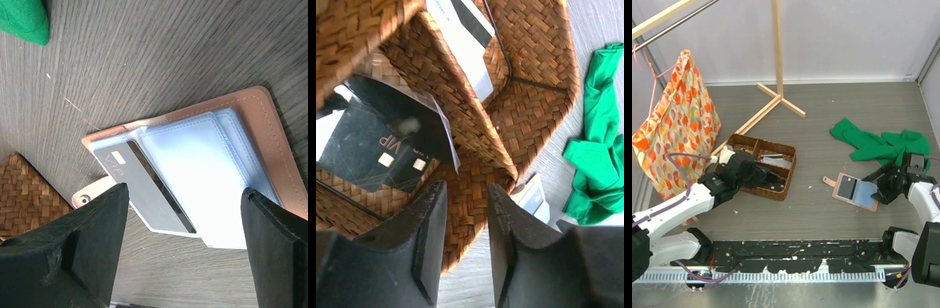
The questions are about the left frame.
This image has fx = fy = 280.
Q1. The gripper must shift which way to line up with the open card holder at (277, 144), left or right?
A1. right

